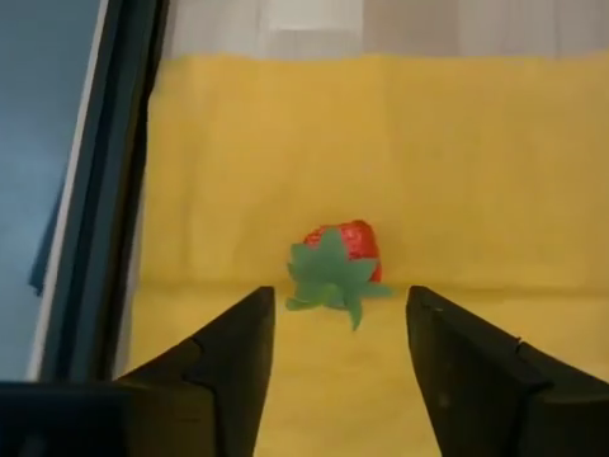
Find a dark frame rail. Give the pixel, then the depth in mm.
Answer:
[104, 191], 177 mm

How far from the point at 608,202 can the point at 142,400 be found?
0.203 meters

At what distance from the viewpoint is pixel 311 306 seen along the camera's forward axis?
0.169 m

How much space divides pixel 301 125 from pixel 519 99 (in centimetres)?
10.2

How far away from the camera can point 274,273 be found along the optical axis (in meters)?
0.178

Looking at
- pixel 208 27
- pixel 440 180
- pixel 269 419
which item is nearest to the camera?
pixel 269 419

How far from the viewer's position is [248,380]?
0.245 feet

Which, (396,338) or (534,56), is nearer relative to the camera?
(396,338)

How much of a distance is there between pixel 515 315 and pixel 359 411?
7.6 cm

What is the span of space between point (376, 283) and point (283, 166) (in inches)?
2.69

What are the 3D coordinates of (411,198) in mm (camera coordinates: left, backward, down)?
(-48, -184, -13)

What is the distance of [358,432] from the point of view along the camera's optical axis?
6.38 inches

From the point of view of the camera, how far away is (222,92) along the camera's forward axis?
0.197 metres

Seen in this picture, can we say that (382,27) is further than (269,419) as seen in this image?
Yes

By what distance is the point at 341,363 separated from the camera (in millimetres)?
169

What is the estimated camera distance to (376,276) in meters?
0.157

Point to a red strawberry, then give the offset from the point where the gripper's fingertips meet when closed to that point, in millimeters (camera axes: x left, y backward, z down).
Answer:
(341, 264), offset (-4, -43, -7)

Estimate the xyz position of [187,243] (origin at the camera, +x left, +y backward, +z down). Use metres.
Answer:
(0.052, -0.182, 0.007)

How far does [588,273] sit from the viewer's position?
0.171 metres
